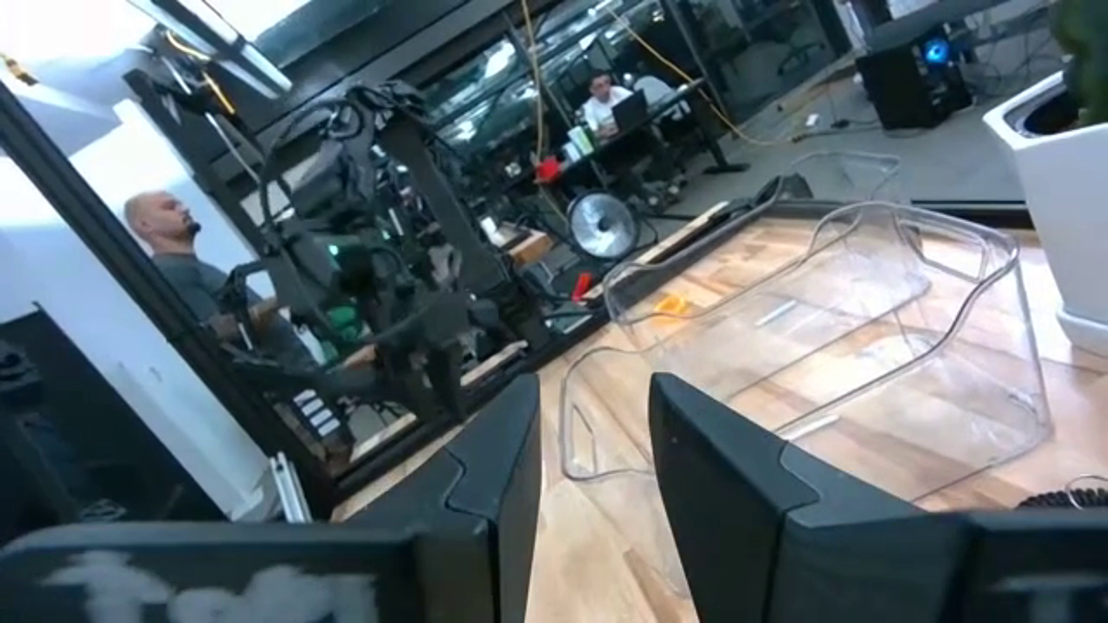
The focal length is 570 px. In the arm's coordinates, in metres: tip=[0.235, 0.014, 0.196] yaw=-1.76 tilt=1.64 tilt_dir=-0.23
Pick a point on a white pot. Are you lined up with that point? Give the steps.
White pot: pixel (1060, 161)
Spot straight below the gripper: below the picture
Gap right in the picture ≈ 0.208 m
Gap up in the picture ≈ 0.165 m
Picture right, in the arm's axes = (cos(yaw), sin(yaw)) = (cos(-1.76), sin(-1.76)) = (-0.188, -0.982)
Picture up, in the arm's axes = (-sin(yaw), cos(yaw)) = (0.982, -0.188)
Move = gap right * picture right + gap up * picture up = 0.208 * (-0.188, -0.982) + 0.165 * (0.982, -0.188) = (0.123, -0.235) m
Target = tip + move = (0.235, 0.014) + (0.123, -0.235) = (0.358, -0.221) m
Distance to move = sqrt(0.123^2 + (-0.235)^2) = 0.265 m
Lined up (within 0.02 m)? 0.265 >= 0.02, so no
